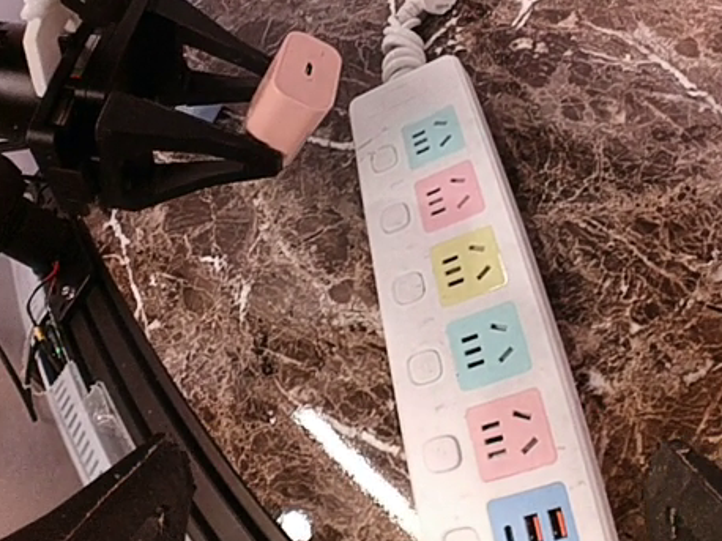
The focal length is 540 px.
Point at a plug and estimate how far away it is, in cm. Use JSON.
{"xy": [294, 97], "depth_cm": 20.7}
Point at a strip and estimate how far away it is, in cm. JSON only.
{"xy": [473, 294], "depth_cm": 24.8}
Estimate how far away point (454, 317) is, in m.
0.25
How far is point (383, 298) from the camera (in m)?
0.27
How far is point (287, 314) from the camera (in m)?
0.33
